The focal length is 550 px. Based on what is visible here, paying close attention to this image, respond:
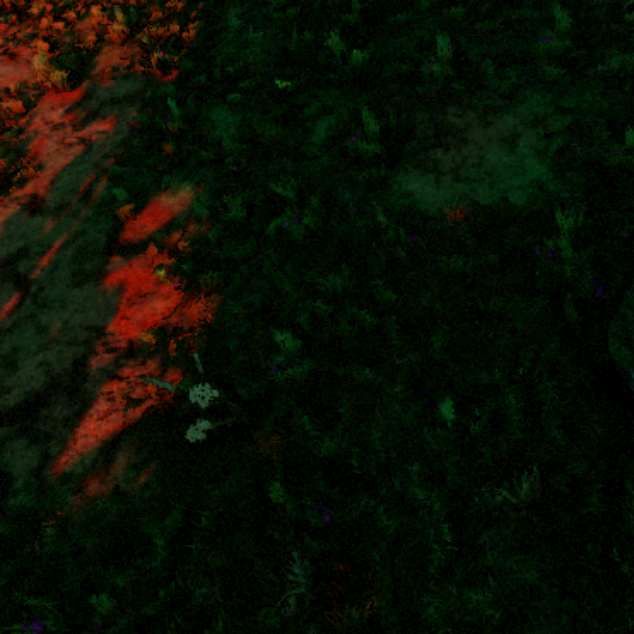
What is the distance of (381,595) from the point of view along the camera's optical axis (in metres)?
3.62

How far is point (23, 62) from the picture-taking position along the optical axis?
32.2 feet

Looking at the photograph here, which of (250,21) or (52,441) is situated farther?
(250,21)

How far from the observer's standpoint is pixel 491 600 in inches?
126

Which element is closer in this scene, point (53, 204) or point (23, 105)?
point (53, 204)

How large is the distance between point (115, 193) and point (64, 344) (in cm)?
182

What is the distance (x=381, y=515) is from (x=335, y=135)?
3746 millimetres

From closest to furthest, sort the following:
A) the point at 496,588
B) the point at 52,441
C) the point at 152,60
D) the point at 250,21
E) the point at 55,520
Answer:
1. the point at 496,588
2. the point at 55,520
3. the point at 52,441
4. the point at 250,21
5. the point at 152,60

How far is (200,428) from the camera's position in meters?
4.30

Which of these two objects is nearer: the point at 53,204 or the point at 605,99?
the point at 605,99

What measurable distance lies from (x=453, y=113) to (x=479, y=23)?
50.5 inches

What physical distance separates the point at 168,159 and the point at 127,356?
270 cm

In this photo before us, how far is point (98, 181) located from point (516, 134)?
527cm

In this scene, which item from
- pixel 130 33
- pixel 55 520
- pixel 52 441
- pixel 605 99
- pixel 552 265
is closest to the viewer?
pixel 552 265

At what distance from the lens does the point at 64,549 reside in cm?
477

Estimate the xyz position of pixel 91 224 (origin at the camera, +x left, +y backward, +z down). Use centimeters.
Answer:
(262, -695, -113)

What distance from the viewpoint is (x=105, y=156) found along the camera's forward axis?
24.5 feet

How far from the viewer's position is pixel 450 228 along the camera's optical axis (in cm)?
447

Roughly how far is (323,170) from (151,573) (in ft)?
12.4

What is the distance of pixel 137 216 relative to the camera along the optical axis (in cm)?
677

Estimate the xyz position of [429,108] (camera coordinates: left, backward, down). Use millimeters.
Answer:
(-1150, -5273, -2114)

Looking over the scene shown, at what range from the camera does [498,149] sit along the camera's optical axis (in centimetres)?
461

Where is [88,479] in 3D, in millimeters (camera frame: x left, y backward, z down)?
(1870, -5078, 1340)
